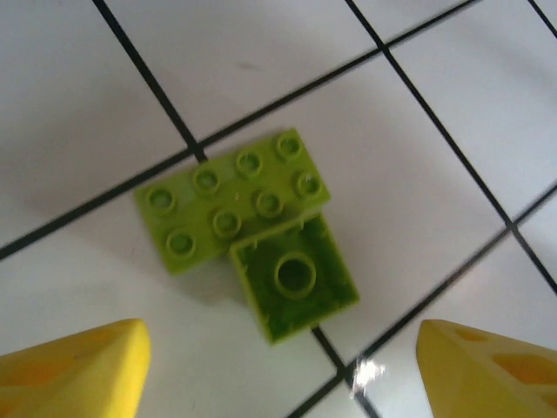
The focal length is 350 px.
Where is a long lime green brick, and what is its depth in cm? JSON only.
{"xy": [240, 193], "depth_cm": 12.0}
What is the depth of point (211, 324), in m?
0.12
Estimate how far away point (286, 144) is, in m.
0.13
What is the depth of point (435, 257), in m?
0.14
